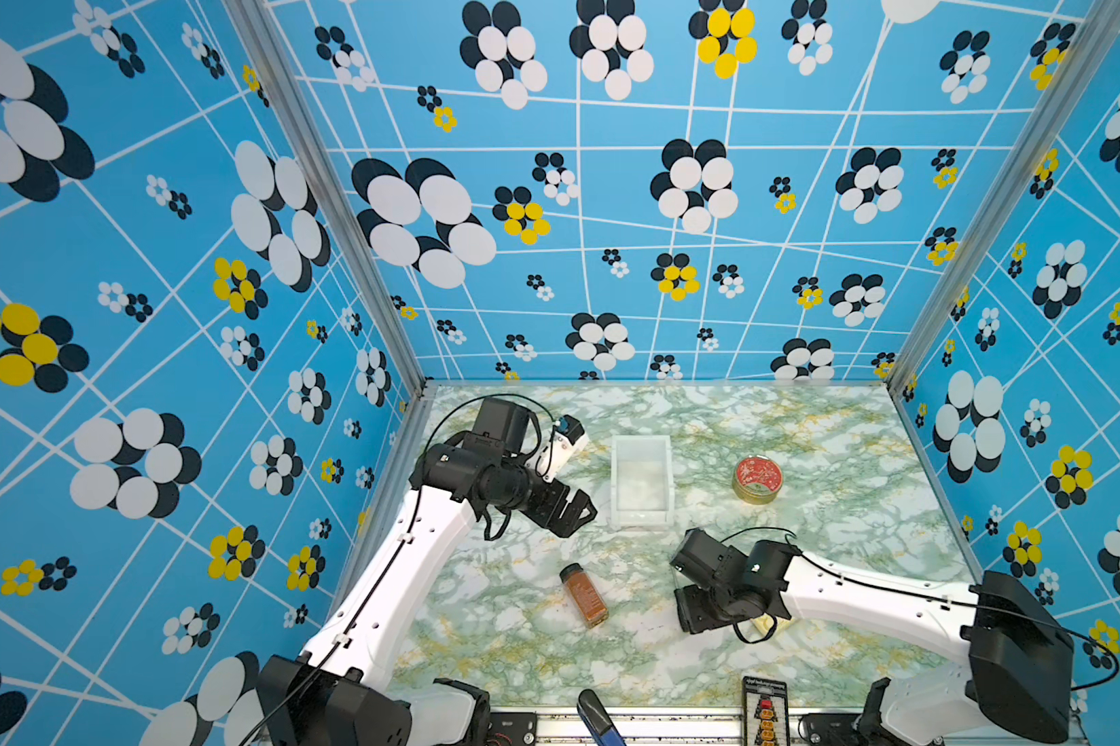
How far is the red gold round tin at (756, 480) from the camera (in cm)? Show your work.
Real size ≈ 9.9 cm
Edges: (738, 462), (774, 498)
Apparent size = √((774 - 738)² + (498 - 462)²) = 51 px
Focal length ≈ 500 px
Distance = focal length × real size / apparent size = 500 × 9.9 / 51 = 97.1 cm
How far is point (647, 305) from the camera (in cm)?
110.4
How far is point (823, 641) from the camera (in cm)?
84.3
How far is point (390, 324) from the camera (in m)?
1.098
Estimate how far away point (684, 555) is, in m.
0.651
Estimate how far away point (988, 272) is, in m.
0.943
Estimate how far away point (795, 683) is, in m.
0.801
